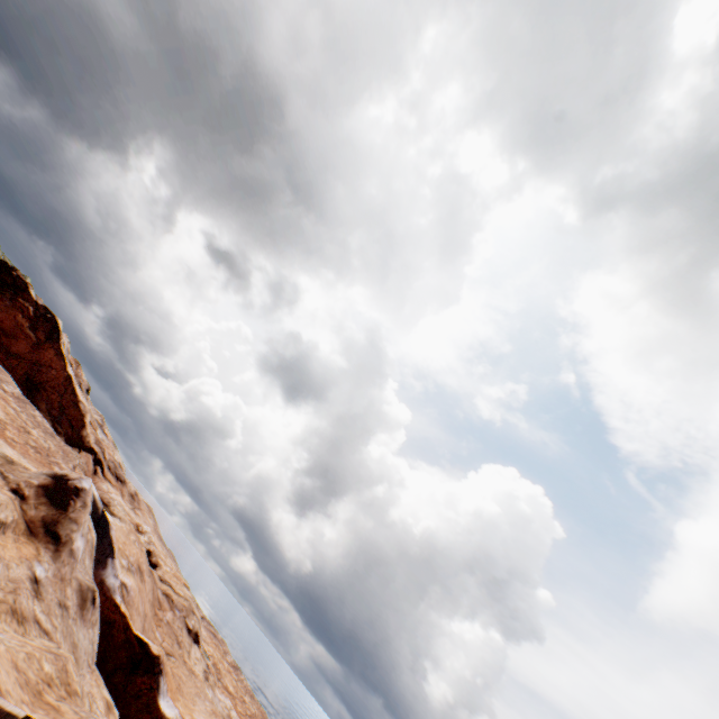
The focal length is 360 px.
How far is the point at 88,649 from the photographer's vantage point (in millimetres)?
18359

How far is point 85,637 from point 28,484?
841 centimetres

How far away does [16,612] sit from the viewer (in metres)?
13.6

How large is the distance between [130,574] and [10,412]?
1486cm

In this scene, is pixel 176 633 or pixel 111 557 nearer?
pixel 111 557

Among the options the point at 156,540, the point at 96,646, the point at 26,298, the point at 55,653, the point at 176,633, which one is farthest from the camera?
the point at 156,540

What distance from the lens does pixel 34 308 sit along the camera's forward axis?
43.7 meters

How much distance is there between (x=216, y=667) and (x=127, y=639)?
33.7 m

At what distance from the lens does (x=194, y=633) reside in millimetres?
35188

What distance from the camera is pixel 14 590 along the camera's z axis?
14.1 metres

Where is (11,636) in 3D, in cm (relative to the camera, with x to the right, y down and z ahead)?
(-1182, 941, 1222)

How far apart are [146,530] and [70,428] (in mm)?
15793

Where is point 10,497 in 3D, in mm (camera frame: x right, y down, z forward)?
(-16920, 6675, 17438)

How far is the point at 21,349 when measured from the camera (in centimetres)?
4081

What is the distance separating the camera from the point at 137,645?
75.6 ft

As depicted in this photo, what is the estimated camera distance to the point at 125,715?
2150cm

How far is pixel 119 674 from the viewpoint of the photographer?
73.8 ft

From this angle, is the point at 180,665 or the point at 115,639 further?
the point at 180,665

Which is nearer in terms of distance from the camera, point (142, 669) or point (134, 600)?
point (142, 669)

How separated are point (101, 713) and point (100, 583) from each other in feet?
35.5

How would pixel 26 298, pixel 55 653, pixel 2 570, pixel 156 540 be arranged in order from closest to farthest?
1. pixel 55 653
2. pixel 2 570
3. pixel 26 298
4. pixel 156 540

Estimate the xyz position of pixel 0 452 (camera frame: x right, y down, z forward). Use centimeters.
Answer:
(-2002, 517, 2005)

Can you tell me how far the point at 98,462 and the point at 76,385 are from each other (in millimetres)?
10356
